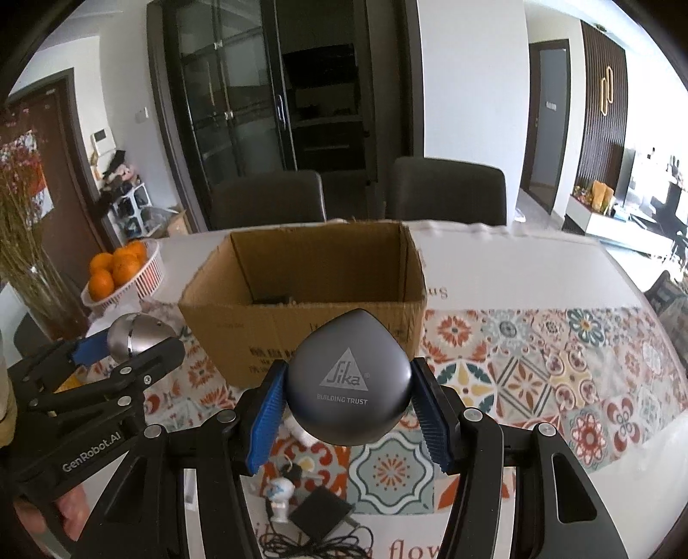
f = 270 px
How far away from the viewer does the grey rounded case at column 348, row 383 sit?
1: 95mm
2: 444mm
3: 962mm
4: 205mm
1
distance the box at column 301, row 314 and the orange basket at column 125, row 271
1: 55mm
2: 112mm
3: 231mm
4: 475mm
4
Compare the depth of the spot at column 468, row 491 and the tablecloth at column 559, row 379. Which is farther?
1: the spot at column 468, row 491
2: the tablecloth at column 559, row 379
2
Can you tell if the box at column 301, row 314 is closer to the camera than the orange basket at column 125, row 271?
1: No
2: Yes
2
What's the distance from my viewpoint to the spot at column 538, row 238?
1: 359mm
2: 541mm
2
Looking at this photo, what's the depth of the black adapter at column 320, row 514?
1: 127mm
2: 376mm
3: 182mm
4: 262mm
3
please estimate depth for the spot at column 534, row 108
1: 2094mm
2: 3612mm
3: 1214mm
1
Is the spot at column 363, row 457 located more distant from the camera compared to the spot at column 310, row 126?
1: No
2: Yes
1
